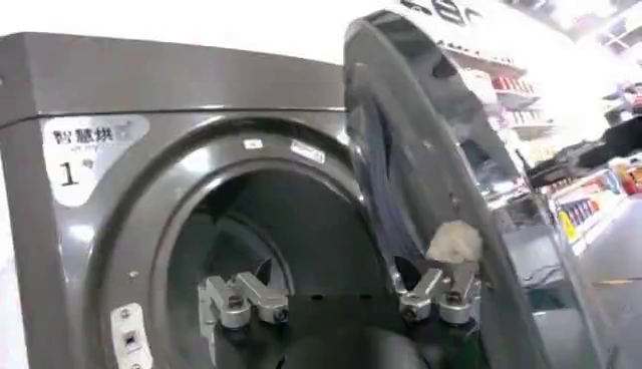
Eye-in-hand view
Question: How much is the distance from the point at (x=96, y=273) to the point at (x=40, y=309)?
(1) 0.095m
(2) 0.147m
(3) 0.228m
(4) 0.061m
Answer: (4) 0.061m

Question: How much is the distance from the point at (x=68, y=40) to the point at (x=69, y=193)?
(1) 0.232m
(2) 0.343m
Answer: (1) 0.232m

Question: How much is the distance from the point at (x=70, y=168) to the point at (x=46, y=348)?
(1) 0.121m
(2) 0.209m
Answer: (2) 0.209m

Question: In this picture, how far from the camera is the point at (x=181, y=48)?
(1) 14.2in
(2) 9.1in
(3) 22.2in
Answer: (3) 22.2in

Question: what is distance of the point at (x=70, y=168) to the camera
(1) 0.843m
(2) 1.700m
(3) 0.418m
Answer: (3) 0.418m

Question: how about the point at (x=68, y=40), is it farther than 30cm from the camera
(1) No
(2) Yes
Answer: (2) Yes

